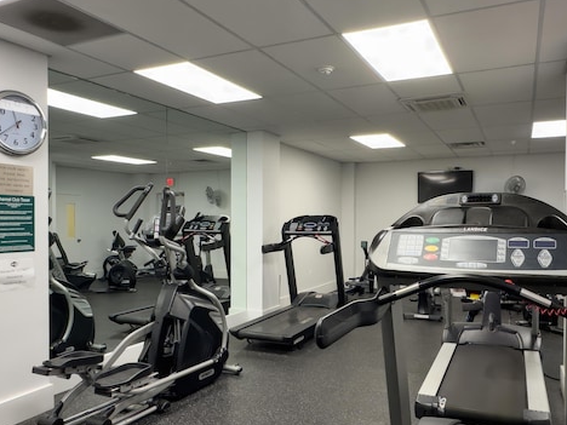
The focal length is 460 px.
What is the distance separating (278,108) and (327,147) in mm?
2537

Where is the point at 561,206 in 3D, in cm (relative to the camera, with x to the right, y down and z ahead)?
(471, -10, 767)

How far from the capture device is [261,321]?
5377mm

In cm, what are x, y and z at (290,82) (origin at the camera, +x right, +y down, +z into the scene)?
(6, -110, 403)

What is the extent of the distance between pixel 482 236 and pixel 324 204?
6988mm

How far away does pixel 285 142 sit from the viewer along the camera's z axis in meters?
7.01

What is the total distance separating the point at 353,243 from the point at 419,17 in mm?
6782

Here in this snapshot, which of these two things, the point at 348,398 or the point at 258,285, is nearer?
the point at 348,398

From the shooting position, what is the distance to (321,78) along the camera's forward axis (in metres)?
3.88

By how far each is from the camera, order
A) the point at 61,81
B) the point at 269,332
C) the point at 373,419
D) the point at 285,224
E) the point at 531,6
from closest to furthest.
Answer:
the point at 531,6 → the point at 373,419 → the point at 61,81 → the point at 269,332 → the point at 285,224

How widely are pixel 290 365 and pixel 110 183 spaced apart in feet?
8.91

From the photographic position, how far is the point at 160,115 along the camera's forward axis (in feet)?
16.8

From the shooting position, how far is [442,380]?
116 inches

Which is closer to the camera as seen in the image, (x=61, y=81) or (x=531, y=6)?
(x=531, y=6)

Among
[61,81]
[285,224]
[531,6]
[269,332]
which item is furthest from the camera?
[285,224]

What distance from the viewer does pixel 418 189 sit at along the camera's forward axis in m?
8.66

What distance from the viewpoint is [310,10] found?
2.68 meters

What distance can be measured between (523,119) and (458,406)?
3.87 meters

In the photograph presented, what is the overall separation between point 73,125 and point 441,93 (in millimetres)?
3781

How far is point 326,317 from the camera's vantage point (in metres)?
1.33

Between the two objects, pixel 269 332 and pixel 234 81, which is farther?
pixel 269 332

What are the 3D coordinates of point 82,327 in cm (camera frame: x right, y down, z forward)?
(-184, 107, 432)

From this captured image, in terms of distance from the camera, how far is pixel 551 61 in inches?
133
